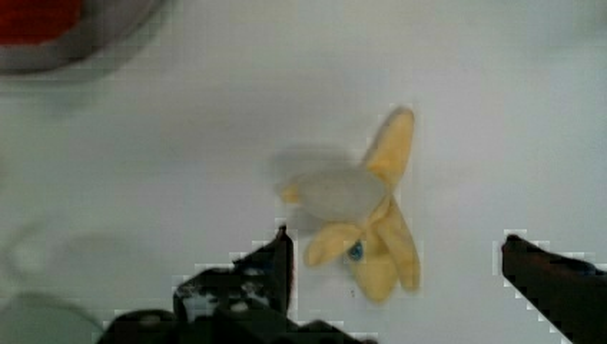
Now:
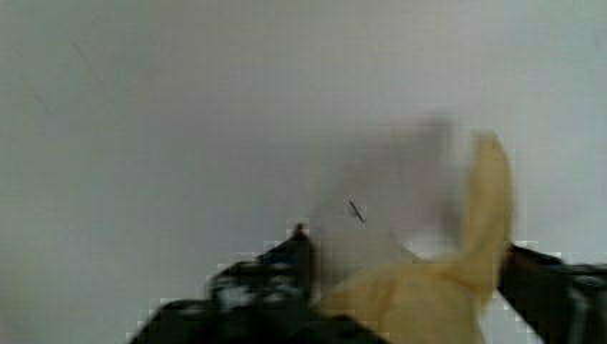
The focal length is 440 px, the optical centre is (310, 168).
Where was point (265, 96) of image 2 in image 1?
[278, 146]
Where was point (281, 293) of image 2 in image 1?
on the gripper
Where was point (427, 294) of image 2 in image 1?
[375, 230]
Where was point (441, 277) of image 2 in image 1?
[381, 221]
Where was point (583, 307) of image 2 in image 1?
on the gripper
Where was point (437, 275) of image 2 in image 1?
[379, 221]
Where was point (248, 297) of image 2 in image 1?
on the gripper
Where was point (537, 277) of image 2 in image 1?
on the gripper
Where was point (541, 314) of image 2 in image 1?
on the gripper
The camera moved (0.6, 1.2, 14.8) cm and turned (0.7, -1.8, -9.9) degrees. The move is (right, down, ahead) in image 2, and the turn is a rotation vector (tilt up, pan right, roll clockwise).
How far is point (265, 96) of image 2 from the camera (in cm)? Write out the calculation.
Match in image 1: (278, 146)
Lens distortion: small
Corrected for the turn = (278, 146) rotated by (-0.7, 1.8, 9.9) degrees = (296, 147)
Parallax in y = 147 - 96 = 51 px
Pixels from centre = 147 - 168 = -21 px
Depth = (focal length · move down - pixels from centre · move ahead) / parallax = (440 · 1.2 - (-21) · 14.8) / 51 = (528 - (-310.8)) / 51 = 838.8 / 51 = 16.4 cm
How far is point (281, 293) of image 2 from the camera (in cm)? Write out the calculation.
Match in image 1: it moves with the camera, so can't triangulate
Estimated depth ≈ 10.6 cm
